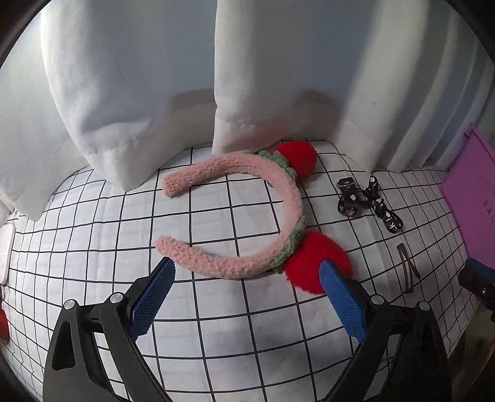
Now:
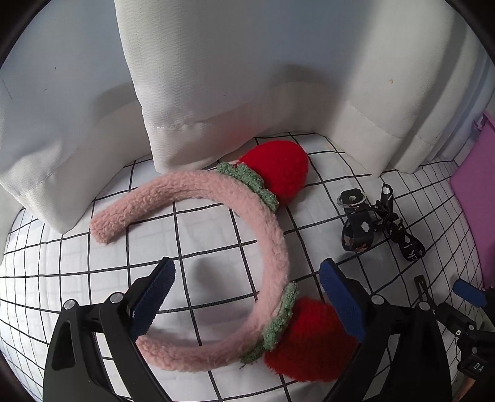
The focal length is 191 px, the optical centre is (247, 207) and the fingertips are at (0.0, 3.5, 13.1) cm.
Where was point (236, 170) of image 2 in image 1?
[272, 155]
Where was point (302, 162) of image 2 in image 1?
[314, 156]
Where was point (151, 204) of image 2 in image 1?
[212, 172]
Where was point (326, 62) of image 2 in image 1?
[334, 89]
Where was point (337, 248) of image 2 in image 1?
[335, 213]
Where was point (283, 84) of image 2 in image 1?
[304, 104]
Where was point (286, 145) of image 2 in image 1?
[303, 144]
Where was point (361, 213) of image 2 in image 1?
[351, 190]
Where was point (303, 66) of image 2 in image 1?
[319, 91]
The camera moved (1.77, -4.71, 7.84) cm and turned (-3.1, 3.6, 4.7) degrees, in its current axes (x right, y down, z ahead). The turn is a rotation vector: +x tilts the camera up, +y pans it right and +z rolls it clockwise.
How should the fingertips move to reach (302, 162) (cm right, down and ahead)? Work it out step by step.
In image 1: (314, 156)
Lens distortion: too large to triangulate
Estimated depth ≈ 15.0 cm
Right of the camera ≈ 4.5 cm
Down from the camera ≈ -3.7 cm
From the fingertips = (right, down, depth) − fingertips = (4.5, -3.7, 15.0) − (0.0, 3.5, 13.1) = (4.5, -7.2, 1.9) cm
Is that point where the fingertips would close? no
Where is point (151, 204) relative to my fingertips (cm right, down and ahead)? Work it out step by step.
In image 1: (212, 172)
Lens distortion: too large to triangulate
Estimated depth ≈ 14.0 cm
Right of the camera ≈ -7.8 cm
Down from the camera ≈ -0.2 cm
From the fingertips = (right, down, depth) − fingertips = (-7.8, -0.2, 14.0) − (0.0, 3.5, 13.1) = (-7.8, -3.7, 0.9) cm
Is that point where the fingertips would close? no
